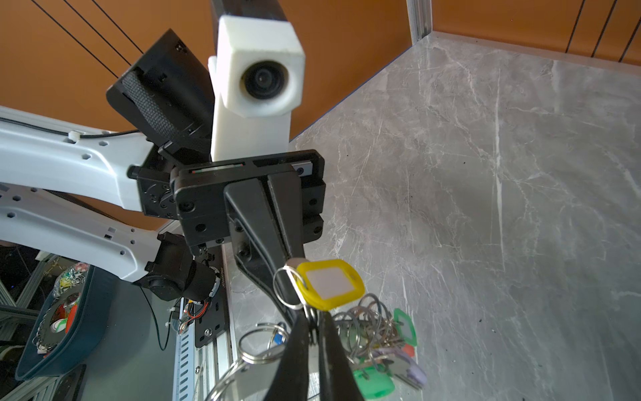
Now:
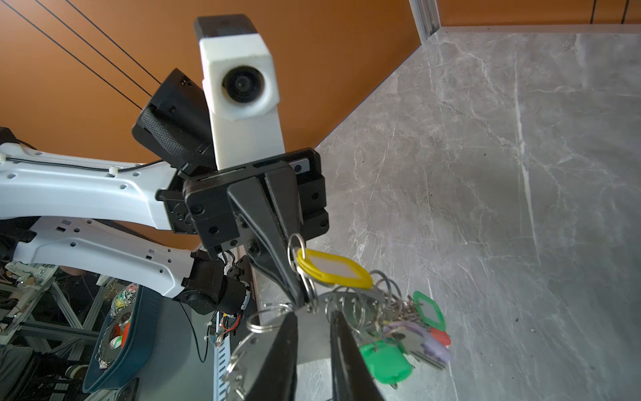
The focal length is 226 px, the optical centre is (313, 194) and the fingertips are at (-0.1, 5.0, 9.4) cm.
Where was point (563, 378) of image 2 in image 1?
[515, 374]
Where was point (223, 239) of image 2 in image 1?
[210, 238]
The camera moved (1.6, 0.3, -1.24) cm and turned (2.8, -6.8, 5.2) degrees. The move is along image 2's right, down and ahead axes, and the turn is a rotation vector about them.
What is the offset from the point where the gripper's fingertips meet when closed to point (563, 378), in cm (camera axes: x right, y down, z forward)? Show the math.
In image 1: (515, 374)
Lens distortion: small
Without the rotation = (515, 374) rotated by (-2.8, 6.8, -5.2) degrees = (600, 395)
Disparity in x = 600 - 563 = 37 px
Pixels from centre = 600 - 313 = 287 px
Depth = (focal length * move right - pixels from centre * move ahead) / disparity = (226 * 1.6 - 287 * (-1.24)) / 37 = (361.6 - (-355.88)) / 37 = 717.48 / 37 = 19.4 cm
Right of the camera: about 21.6 cm
Down from the camera: about 14.9 cm
From the fingertips = (right, down, depth) - fingertips = (21.6, 14.9, 19.4) - (-0.1, 5.0, 9.4) = (21.7, 9.9, 10.0) cm
Would closing now pinch that exact spot? no
